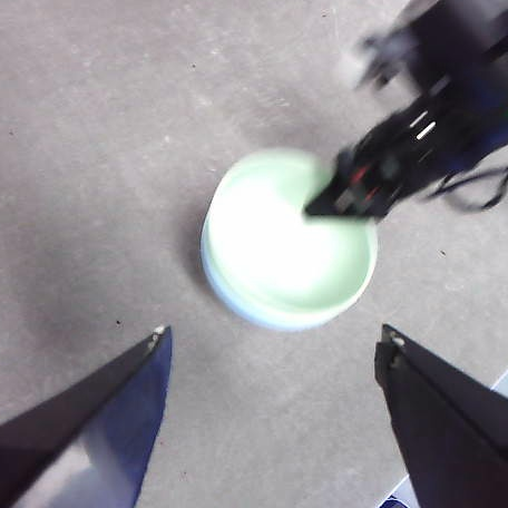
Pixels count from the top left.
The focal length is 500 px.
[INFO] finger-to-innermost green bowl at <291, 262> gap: 28.6 cm
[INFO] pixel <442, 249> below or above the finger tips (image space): above
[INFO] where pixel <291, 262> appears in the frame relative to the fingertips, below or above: above
